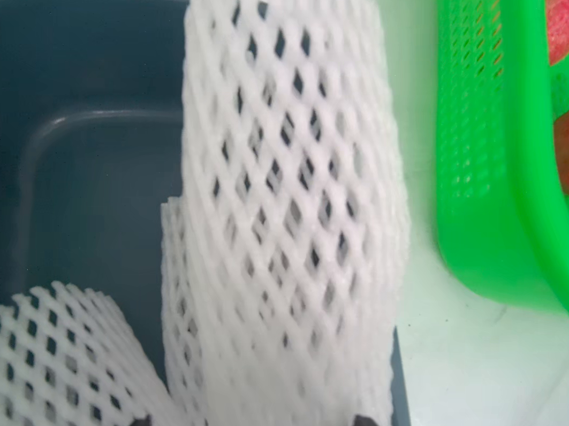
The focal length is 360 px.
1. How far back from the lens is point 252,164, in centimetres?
8.6 centimetres
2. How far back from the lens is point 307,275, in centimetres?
8.6 centimetres
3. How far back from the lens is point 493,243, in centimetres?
16.4 centimetres
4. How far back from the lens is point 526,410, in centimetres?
20.6 centimetres
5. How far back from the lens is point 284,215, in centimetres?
8.6 centimetres
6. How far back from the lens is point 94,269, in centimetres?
16.1 centimetres
